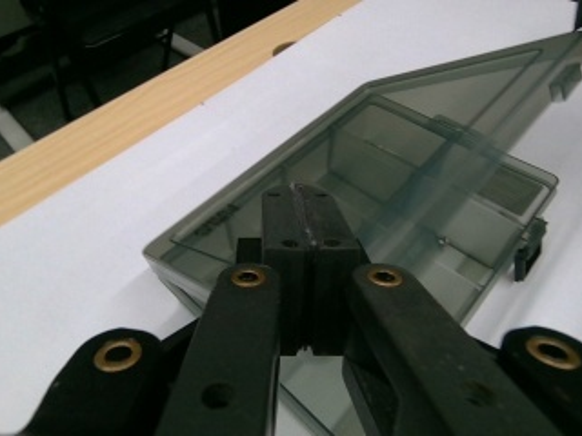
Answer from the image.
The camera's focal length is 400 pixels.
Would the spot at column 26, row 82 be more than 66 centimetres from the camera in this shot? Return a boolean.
true

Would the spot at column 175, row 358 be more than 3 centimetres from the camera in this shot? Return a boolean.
true

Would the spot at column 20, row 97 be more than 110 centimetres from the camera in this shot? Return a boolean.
true

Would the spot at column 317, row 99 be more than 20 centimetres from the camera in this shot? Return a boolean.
true

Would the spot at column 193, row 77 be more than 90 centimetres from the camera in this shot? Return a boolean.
false

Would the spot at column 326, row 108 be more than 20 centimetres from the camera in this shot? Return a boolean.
true

